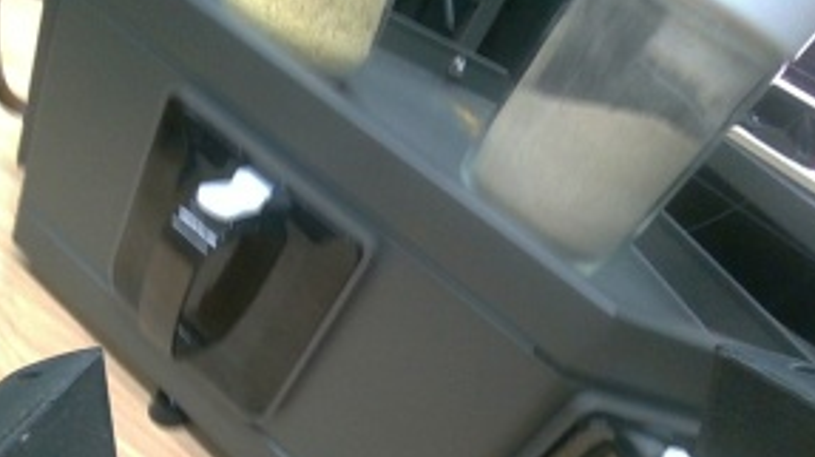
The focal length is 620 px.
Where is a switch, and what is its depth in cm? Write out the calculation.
Pixel: (234, 197)
Edge pixels: (202, 210), (267, 182)
Apparent span = sqrt((267 - 202)^2 + (210 - 182)^2) = 71 px
True span ≈ 1.7 cm
Distance = focal length * true span / apparent span = 620 * 1.7 / 71 = 14.8 cm
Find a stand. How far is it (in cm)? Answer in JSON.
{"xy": [427, 367], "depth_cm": 15.0}
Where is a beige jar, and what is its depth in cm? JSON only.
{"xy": [626, 123], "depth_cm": 13.8}
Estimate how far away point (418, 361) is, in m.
0.150
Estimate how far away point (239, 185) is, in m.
0.153
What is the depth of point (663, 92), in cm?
13.3
